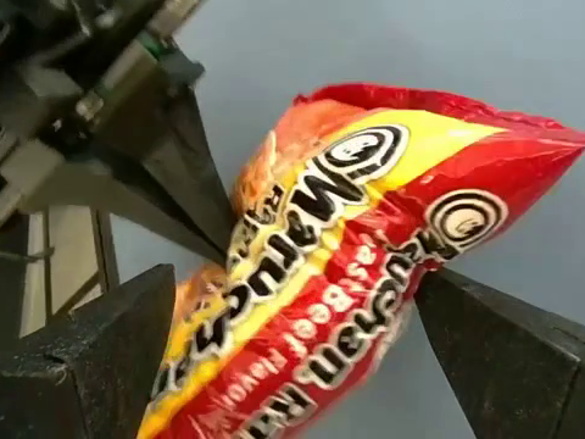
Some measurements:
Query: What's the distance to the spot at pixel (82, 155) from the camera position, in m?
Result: 0.133 metres.
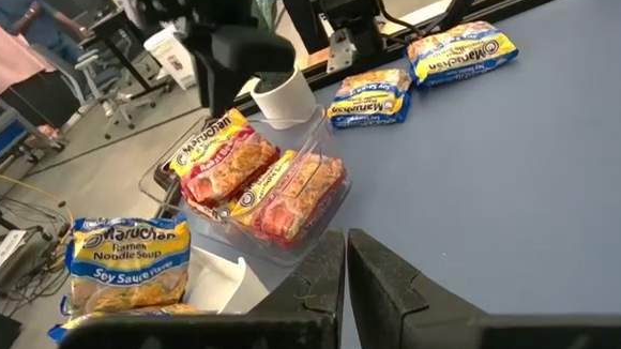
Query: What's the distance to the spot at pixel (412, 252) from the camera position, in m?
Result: 0.332 metres.
